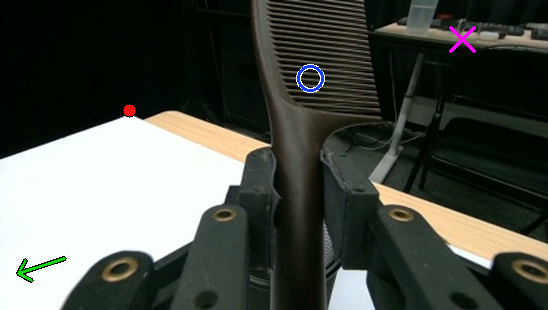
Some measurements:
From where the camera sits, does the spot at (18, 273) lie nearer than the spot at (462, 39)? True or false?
true

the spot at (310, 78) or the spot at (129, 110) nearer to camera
the spot at (310, 78)

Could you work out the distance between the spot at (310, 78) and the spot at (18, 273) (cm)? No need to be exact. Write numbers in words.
thirty-two centimetres

